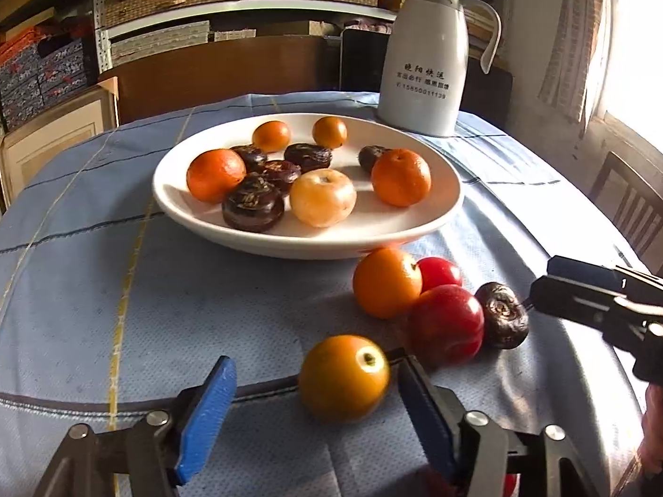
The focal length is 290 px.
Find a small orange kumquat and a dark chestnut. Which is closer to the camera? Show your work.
Small orange kumquat: at (344, 376), depth: about 10.1 cm
Dark chestnut: at (504, 313), depth: about 13.9 cm
Comparison: 10.1 < 13.9
Closer to the camera: small orange kumquat
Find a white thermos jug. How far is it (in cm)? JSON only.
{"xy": [424, 58], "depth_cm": 30.5}
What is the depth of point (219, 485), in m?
0.10
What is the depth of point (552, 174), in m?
0.35
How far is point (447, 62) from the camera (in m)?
0.30
